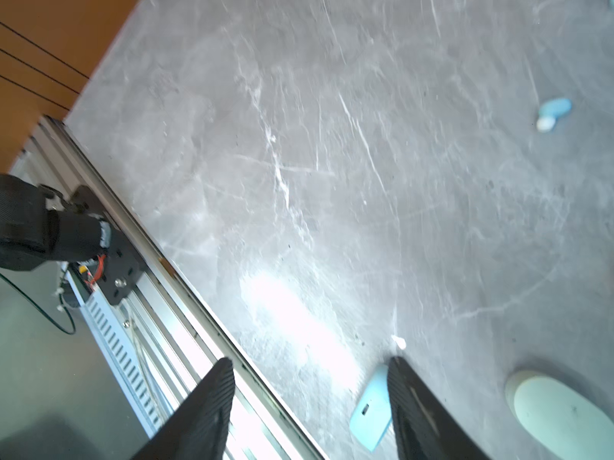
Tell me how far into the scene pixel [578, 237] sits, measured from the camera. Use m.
Roughly 0.20m.
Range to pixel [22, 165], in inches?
Roughly 20in.
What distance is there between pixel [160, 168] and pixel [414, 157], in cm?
Roughly 34cm.
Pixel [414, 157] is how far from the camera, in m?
Roughly 0.26m.
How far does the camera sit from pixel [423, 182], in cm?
Roughly 25cm.
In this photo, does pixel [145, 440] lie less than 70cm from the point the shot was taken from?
Yes.
